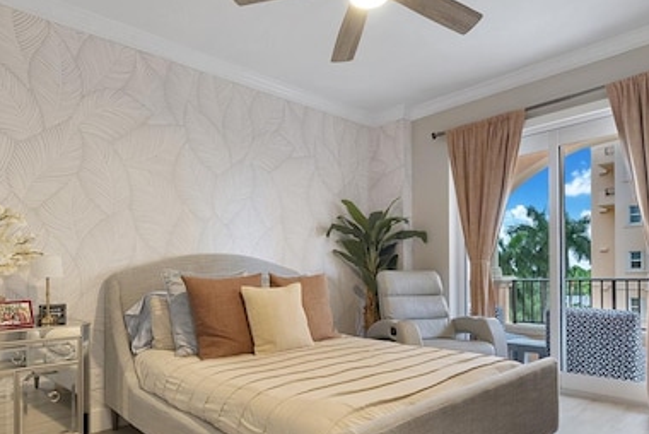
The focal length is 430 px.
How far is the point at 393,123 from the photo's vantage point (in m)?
4.55

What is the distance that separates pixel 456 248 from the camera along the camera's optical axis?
13.7ft

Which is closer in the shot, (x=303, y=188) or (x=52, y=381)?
(x=52, y=381)

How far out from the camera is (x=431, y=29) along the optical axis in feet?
9.95

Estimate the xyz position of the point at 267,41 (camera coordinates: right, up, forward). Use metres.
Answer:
(-0.41, 1.20, 3.17)

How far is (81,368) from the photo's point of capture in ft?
7.45

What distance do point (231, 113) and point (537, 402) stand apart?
286 centimetres

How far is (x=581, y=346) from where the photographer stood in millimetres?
3430

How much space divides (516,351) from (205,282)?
287cm

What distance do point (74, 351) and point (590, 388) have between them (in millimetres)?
3644

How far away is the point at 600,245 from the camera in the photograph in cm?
345

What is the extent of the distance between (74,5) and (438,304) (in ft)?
11.0

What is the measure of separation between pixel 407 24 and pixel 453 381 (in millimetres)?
2266

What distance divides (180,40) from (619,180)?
11.2ft

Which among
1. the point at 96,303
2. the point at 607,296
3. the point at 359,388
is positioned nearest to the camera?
the point at 359,388

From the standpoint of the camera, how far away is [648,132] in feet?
9.84

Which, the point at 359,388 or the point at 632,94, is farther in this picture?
the point at 632,94

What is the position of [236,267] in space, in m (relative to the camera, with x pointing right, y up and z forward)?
(-0.66, -0.39, 3.20)

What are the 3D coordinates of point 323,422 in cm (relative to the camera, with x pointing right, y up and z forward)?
(0, -68, 136)

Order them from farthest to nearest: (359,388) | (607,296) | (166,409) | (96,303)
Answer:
(607,296)
(96,303)
(166,409)
(359,388)

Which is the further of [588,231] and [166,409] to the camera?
[588,231]

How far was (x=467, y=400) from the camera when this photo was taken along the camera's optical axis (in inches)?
62.5

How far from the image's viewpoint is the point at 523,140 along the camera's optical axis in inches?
153
